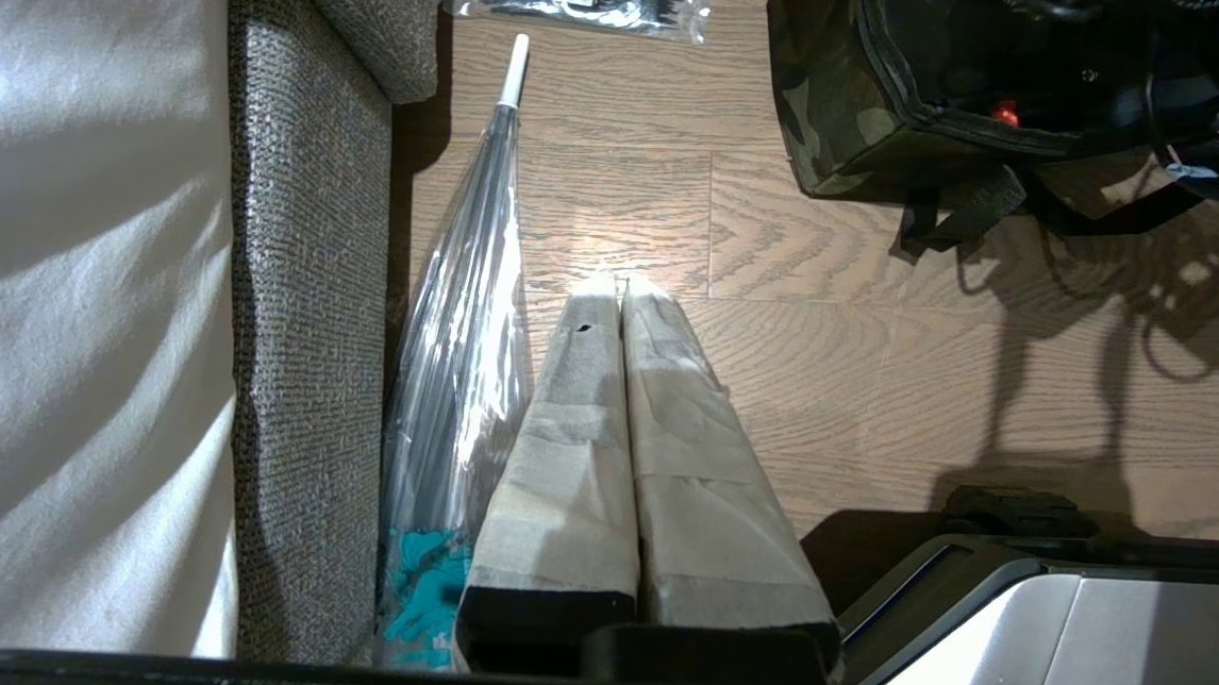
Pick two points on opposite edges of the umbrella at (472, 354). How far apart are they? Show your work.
Physical size ~ 10.7 cm
Edges: (404, 340), (530, 366)
Apparent size = sqrt((530 - 404)**2 + (366 - 340)**2) = 129 px
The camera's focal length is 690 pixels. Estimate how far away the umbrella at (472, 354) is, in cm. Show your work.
Distance from the camera = focal length * physical size / apparent size = 690 * 10.7 / 129 = 57.2 cm
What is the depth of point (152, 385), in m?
0.227
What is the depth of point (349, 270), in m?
0.387
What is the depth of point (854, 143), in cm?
49.7
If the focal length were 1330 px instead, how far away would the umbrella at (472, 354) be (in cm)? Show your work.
Distance from the camera = focal length * physical size / apparent size = 1330 * 10.7 / 129 = 110.3 cm
